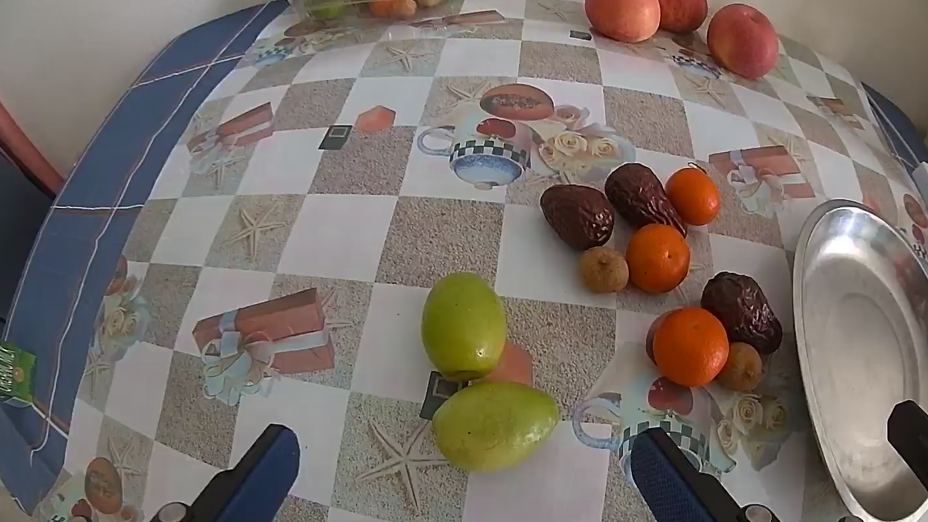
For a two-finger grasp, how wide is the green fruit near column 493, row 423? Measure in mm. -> 35
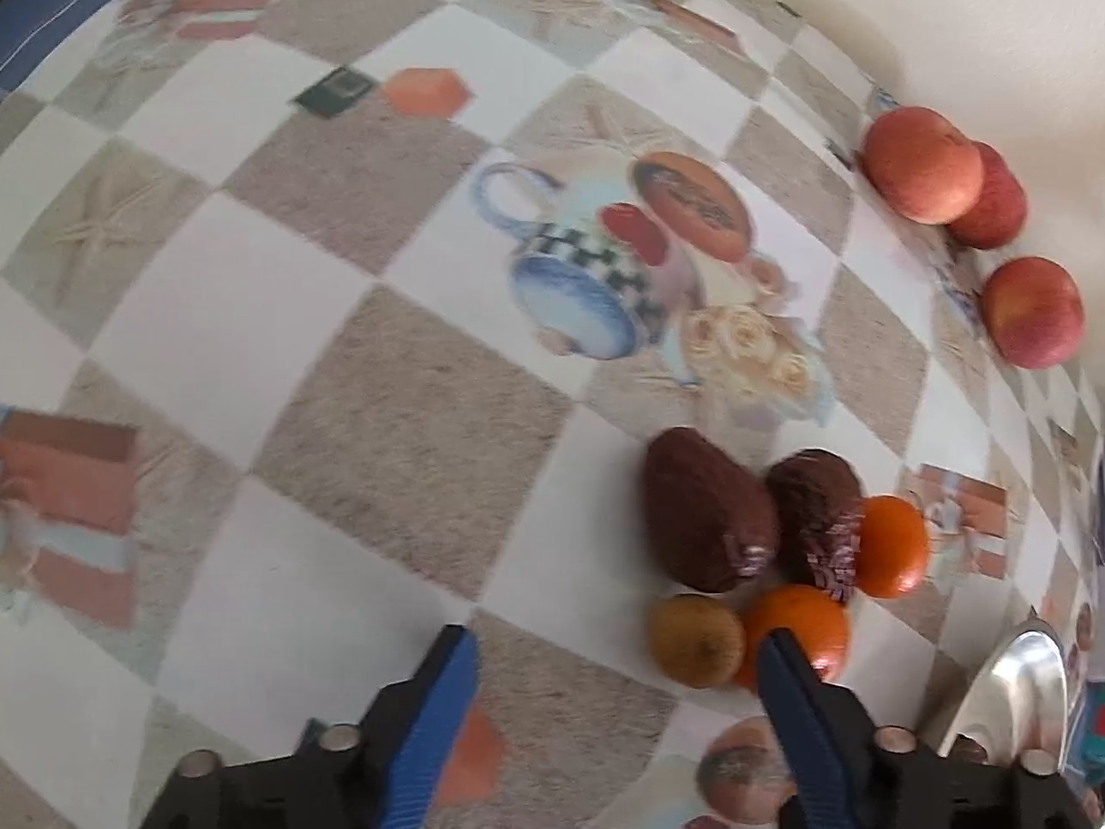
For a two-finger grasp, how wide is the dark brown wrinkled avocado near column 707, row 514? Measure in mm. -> 40
